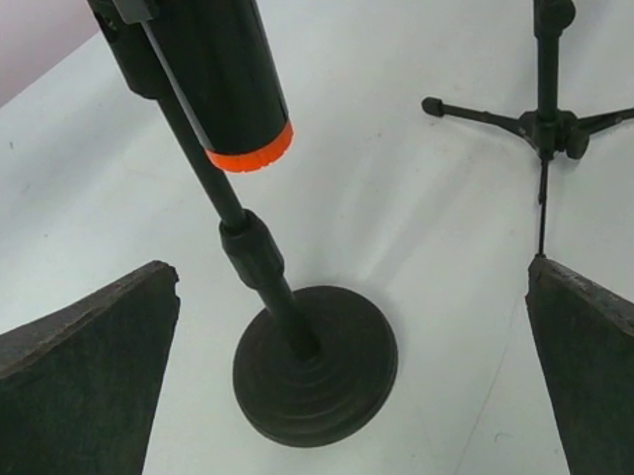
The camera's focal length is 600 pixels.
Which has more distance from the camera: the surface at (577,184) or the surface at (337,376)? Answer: Looks like the surface at (577,184).
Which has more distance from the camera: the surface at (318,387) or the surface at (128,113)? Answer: Looks like the surface at (128,113).
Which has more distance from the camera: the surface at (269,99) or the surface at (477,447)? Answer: Looks like the surface at (477,447).
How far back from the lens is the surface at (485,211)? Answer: Estimated at 445 mm.
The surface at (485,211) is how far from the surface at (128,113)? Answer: Looks like 410 mm.
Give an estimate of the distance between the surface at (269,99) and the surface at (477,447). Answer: It comes to 245 mm.
